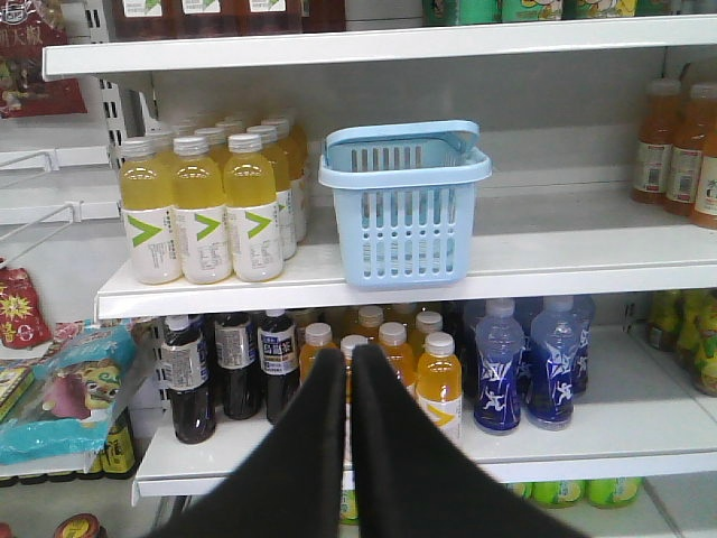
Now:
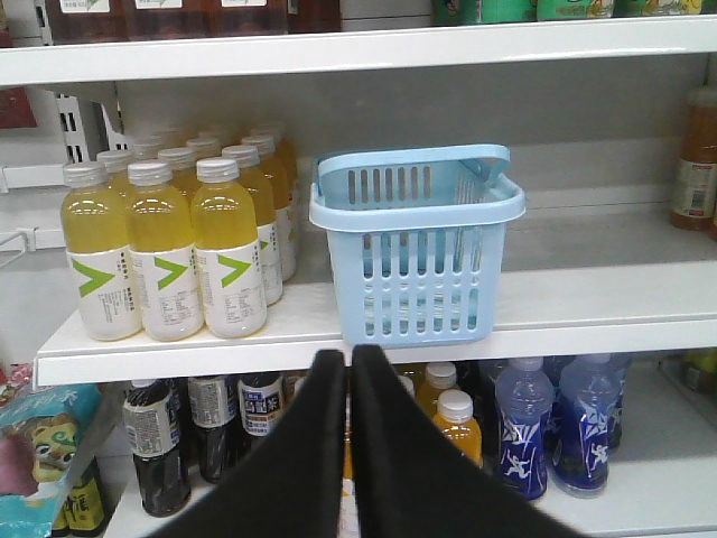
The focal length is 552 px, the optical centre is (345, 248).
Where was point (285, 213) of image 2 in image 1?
[298, 184]
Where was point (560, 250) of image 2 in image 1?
[533, 219]
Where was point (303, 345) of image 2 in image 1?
[313, 288]
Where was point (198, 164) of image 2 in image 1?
[230, 138]
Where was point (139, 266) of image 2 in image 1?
[182, 220]
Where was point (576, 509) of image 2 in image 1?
[545, 439]
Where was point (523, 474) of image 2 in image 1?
[499, 407]
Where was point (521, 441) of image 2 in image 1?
[496, 377]
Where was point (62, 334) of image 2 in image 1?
[116, 279]
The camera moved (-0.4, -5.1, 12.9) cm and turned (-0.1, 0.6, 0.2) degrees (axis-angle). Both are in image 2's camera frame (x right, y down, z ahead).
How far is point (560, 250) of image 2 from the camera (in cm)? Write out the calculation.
Match in image 1: (533, 219)
Lens distortion: small
Without the rotation = (533, 219) rotated by (0.1, -0.6, -0.2) degrees = (526, 217)
Shift in x = 526 - 560 = -34 px
Pixels from centre = 526 - 345 = 181 px
Depth = (focal length × move right - pixels from centre × move ahead) / shift = (552 × (-0.4) - 181 × 12.9) / (-34) = (-220.8 - 2334.9) / (-34) = -2555.7 / (-34) = 75.2 cm
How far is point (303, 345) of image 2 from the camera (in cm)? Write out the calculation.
Match in image 1: (313, 288)
Lens distortion: small
Without the rotation = (313, 288) rotated by (0.1, -0.6, -0.2) degrees = (307, 287)
Shift in y = 287 - 345 = -58 px
Pixels from centre = 287 - 248 = 39 px
Depth = (focal length × move down - pixels from centre × move ahead) / shift = (552 × (-5.1) - 39 × 12.9) / (-58) = (-2815.2 - 503.1) / (-58) = -3318.3 / (-58) = 57.2 cm
